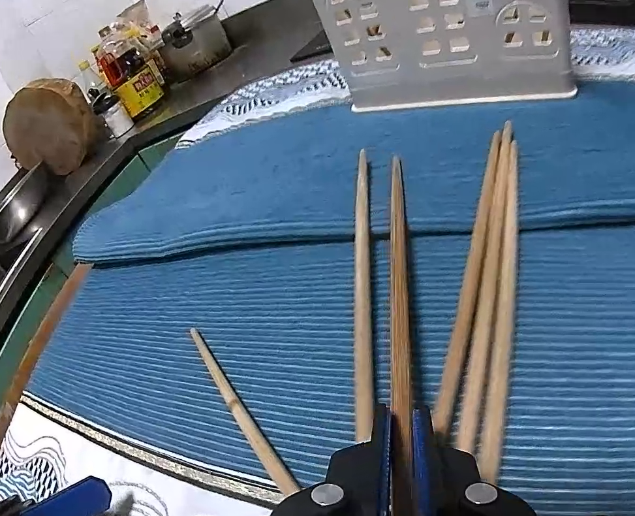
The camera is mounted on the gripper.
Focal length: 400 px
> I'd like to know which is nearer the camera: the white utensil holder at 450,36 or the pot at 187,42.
the white utensil holder
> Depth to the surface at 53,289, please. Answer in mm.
approx. 686 millimeters
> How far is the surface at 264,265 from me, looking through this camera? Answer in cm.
approx. 24.7 centimeters
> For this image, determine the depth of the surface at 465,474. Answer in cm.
approx. 7.7 centimeters
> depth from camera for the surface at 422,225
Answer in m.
approx. 0.205 meters
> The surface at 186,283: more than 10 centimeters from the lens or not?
yep
